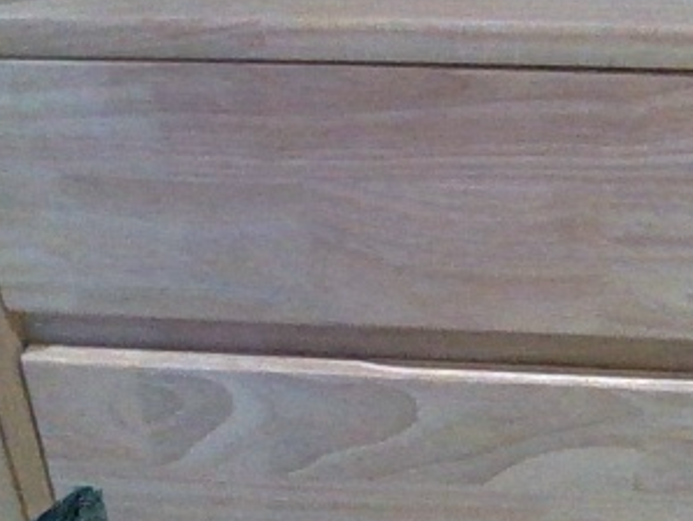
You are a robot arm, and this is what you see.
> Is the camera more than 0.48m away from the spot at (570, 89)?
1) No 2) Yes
1
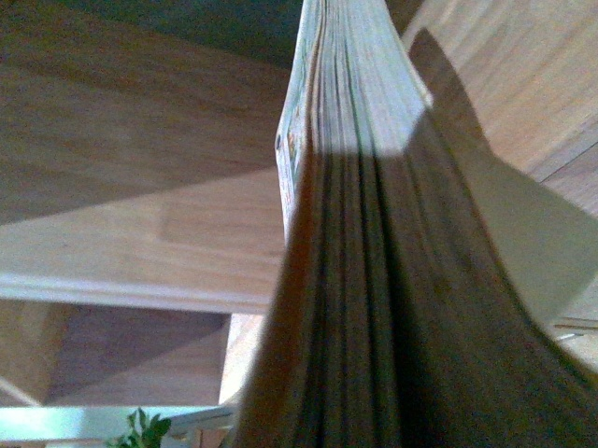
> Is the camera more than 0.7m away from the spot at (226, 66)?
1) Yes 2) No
2
